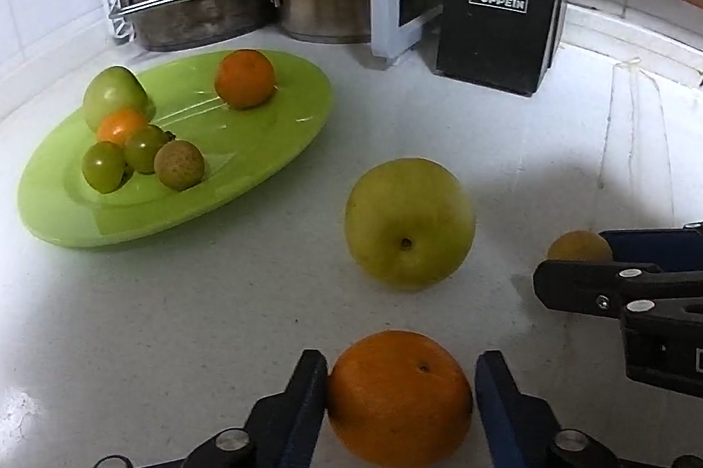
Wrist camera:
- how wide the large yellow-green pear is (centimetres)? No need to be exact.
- 5 cm
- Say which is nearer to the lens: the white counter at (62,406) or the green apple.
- the white counter
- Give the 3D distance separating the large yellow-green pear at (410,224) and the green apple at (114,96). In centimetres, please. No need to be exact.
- 23 cm
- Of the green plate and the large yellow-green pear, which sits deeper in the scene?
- the green plate
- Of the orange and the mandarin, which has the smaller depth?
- the orange
